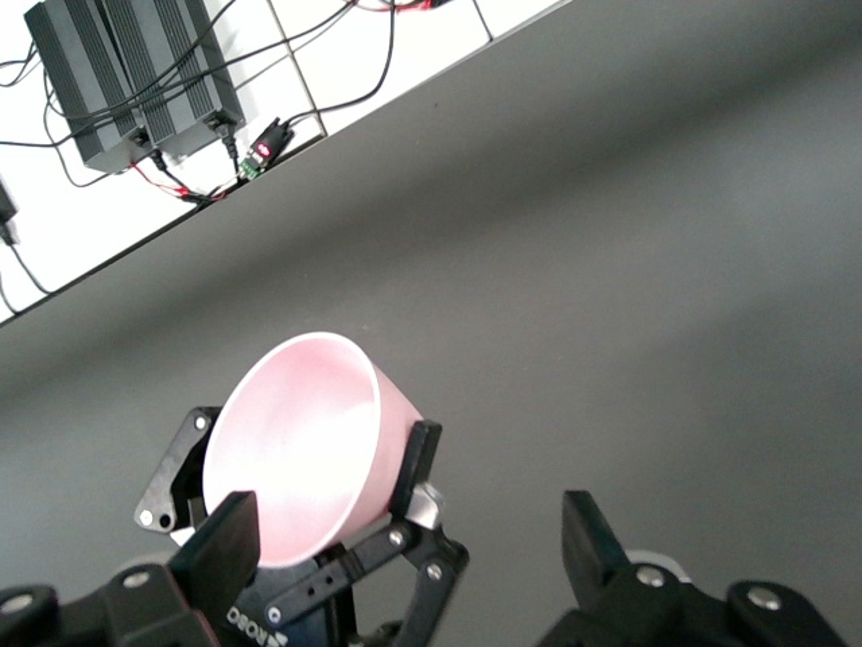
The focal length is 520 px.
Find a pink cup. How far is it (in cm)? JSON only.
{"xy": [313, 430], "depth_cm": 21.9}
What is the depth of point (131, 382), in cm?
77.7
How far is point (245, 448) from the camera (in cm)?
20.1
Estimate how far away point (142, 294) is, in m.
0.765
